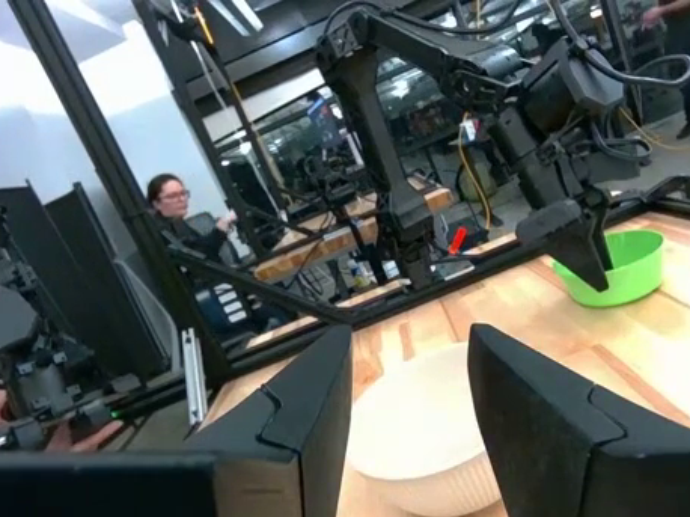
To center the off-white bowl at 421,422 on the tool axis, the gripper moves 28 millimeters right and 209 millimeters down.
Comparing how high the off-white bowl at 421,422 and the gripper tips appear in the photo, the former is lower.
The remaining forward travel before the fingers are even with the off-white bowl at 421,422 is 246 millimeters.
